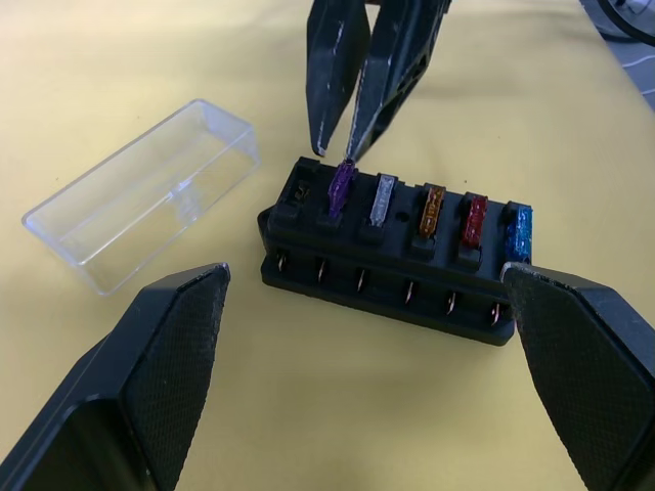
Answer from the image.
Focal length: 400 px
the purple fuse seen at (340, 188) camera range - 14 centimeters
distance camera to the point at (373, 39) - 12 centimeters
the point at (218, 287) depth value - 10 centimeters
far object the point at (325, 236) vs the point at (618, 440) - The point at (325, 236)
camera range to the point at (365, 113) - 12 centimeters
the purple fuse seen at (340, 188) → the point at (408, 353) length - 6 centimeters
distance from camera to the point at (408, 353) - 14 centimeters
